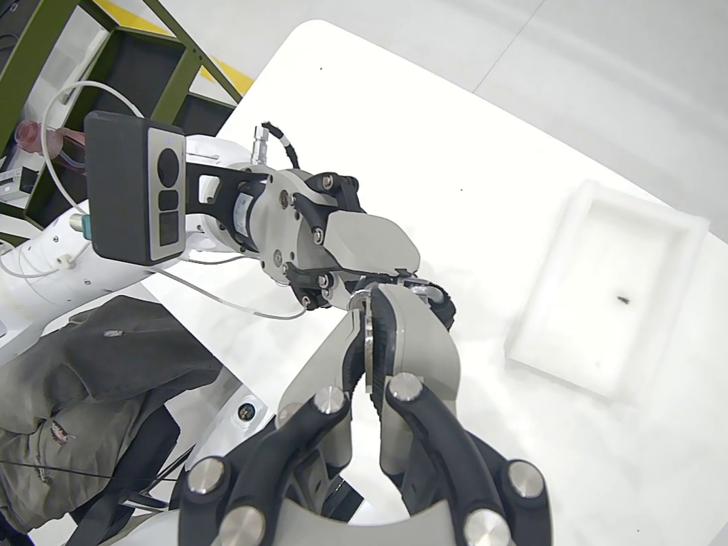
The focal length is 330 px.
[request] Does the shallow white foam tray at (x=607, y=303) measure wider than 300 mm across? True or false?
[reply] False
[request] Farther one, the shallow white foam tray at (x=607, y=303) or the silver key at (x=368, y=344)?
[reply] shallow white foam tray
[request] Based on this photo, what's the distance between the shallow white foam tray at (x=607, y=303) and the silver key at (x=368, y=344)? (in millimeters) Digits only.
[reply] 444
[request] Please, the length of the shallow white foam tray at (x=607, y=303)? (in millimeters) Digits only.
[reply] 260
